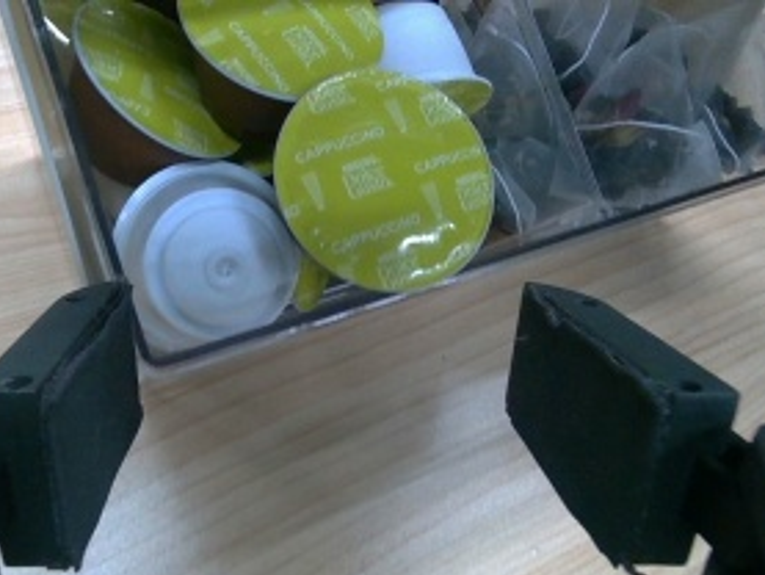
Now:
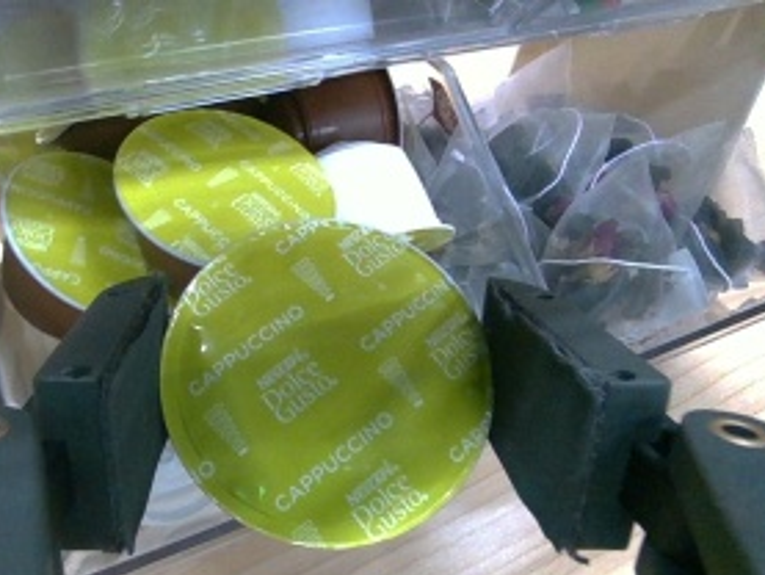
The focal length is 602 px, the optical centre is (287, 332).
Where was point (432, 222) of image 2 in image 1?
[471, 75]
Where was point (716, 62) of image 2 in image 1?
out of view
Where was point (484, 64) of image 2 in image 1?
out of view
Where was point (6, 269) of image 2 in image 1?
[76, 104]
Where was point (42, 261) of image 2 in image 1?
[115, 90]
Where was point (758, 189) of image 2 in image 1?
out of view
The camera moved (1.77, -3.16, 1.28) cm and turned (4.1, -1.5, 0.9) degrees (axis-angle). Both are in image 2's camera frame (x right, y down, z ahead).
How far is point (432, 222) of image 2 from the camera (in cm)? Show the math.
Same point in image 1: (471, 75)
Lens distortion: small
Without the rotation = (471, 75) rotated by (-4.1, 1.5, -0.9) degrees = (479, 120)
Shift in y = 120 - 222 = -102 px
Pixels from centre = 120 - 332 = -212 px
Depth = (focal length × move down - pixels from centre × move ahead) / shift = (602 × (-3.16) - (-212) × 1.28) / (-102) = (-1902.32 - (-271.36)) / (-102) = -1630.96 / (-102) = 16.0 cm
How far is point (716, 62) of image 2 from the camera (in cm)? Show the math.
Same point in image 1: out of view, so can't triangulate
Depth ≈ 21.5 cm
